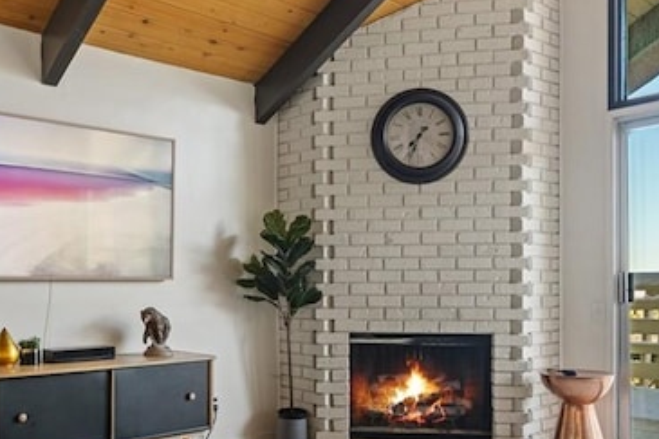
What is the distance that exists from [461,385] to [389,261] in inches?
35.5

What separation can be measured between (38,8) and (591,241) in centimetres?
355

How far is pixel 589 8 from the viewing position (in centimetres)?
477

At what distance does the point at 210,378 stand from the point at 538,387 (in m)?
2.06

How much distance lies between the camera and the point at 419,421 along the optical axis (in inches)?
176

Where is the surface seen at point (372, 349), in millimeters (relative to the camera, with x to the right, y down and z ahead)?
(275, 844, 4546)

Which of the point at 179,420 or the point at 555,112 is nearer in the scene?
the point at 179,420

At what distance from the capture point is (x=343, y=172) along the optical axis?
4632 mm

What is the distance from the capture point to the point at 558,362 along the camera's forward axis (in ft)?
15.3

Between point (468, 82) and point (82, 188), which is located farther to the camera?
point (468, 82)

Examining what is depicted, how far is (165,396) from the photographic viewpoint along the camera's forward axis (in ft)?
11.9

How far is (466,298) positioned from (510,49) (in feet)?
5.07

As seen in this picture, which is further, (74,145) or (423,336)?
(423,336)

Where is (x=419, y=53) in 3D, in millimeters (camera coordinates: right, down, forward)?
(554, -1035, 4584)

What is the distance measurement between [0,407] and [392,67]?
3.06 m

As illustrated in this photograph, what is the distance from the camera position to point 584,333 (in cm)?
461

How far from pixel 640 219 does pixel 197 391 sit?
115 inches

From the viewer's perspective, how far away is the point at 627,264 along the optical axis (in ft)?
15.1

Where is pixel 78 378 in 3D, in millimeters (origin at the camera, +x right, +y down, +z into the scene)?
(-1218, 771, 3268)

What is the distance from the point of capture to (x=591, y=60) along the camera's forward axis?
15.6ft

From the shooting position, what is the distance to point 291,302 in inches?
178
